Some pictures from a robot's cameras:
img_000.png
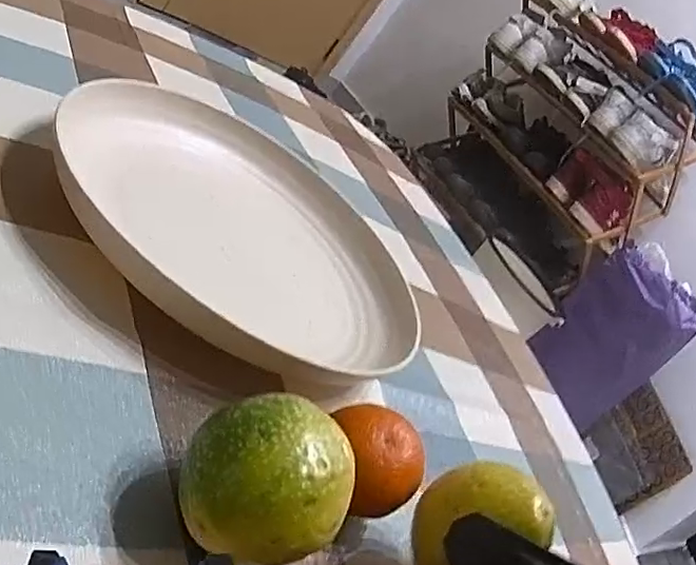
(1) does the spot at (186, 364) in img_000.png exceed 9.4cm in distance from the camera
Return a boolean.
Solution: True
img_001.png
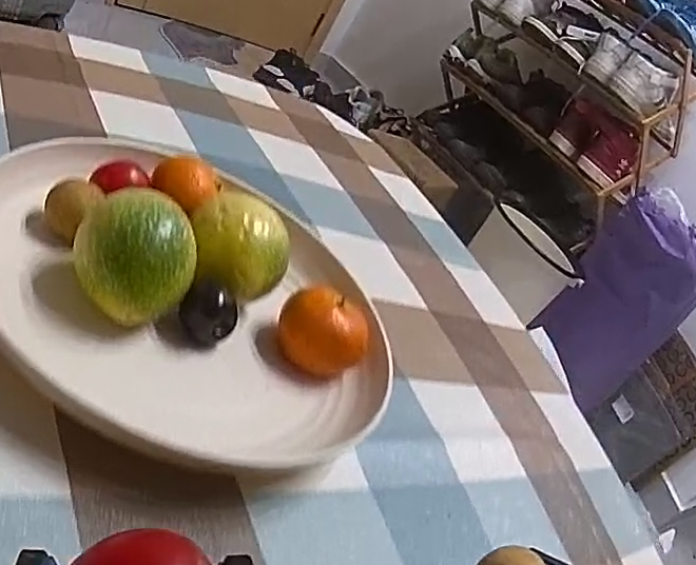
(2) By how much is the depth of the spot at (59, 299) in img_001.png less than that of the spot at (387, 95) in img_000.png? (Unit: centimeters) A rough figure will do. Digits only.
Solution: 233
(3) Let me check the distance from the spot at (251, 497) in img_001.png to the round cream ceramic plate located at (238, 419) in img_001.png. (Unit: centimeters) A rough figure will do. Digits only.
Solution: 3
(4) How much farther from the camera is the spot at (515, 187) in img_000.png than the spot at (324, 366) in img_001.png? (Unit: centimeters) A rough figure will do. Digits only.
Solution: 160
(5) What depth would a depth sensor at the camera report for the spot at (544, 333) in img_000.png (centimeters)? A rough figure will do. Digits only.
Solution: 153
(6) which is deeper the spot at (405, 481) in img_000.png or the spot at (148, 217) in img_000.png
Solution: spot at (148, 217) in img_000.png
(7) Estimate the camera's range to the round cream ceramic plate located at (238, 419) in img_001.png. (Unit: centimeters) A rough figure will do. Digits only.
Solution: 25
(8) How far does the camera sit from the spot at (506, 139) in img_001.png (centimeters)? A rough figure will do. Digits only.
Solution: 183
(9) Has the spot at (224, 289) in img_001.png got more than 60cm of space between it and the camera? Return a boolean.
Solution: False
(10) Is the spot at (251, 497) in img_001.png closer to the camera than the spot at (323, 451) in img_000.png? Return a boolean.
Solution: False
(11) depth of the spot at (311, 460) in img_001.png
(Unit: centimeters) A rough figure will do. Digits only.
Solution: 22
